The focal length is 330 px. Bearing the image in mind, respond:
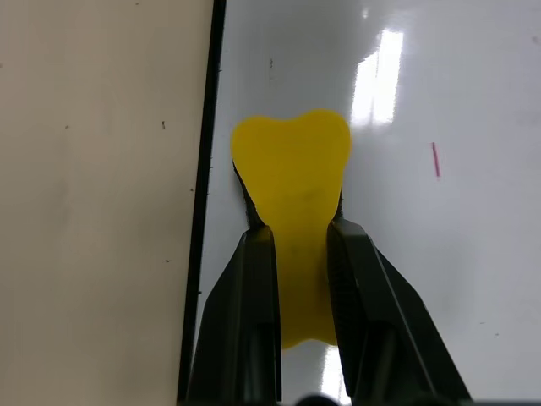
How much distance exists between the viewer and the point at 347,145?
10.1 cm

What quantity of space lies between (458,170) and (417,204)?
18 mm

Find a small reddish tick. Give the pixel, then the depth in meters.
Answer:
(435, 160), 0.114 meters

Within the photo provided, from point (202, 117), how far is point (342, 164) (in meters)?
0.050

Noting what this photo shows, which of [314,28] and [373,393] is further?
[314,28]

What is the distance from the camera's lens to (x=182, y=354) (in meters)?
0.118

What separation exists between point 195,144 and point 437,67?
8.7cm

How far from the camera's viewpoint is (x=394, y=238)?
114 millimetres

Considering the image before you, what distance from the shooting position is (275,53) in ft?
0.367

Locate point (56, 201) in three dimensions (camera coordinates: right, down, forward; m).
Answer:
(-0.068, 0.000, 0.106)

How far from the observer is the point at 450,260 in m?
0.114

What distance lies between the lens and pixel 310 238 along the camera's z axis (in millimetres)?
92

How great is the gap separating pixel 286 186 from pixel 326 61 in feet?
0.162

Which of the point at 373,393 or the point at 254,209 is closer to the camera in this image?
the point at 373,393

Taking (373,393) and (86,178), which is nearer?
(373,393)

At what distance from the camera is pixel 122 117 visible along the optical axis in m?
0.110

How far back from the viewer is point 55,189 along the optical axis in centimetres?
10.6

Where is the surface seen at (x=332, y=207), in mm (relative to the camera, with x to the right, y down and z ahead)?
(19, 1, 95)
